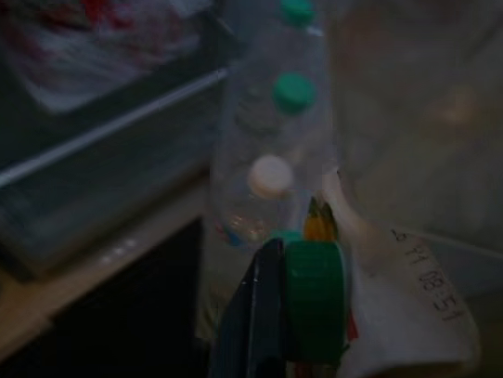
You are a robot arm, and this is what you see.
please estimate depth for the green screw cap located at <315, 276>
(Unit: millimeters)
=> 83 mm
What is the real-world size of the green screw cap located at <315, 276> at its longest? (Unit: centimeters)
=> 2.6 cm
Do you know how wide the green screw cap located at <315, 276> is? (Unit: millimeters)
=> 13 mm
